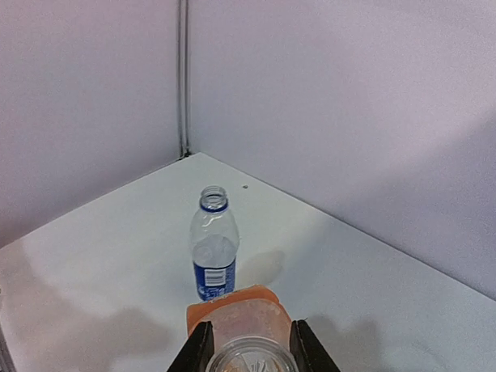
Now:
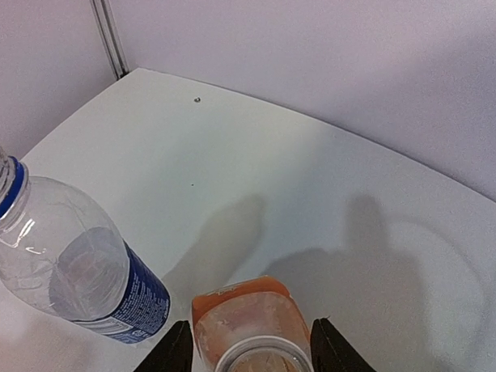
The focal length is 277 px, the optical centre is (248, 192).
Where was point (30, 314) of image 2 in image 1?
[111, 295]
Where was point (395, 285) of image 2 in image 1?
[359, 311]
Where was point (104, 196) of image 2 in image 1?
[179, 234]
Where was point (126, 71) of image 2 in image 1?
[190, 152]
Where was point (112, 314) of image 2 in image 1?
[223, 269]
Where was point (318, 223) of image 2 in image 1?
[315, 271]
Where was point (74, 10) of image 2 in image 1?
[165, 96]
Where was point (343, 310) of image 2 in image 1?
[325, 319]
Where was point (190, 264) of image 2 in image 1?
[235, 282]
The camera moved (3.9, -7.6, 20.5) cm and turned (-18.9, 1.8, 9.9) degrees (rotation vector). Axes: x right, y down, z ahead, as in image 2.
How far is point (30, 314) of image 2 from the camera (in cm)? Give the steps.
In image 1: (111, 295)
Lens distortion: too large to triangulate
Estimated depth ≈ 24.0 cm
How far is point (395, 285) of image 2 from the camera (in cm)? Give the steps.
In image 1: (359, 311)
Lens distortion: too large to triangulate
Estimated depth ≈ 25.6 cm
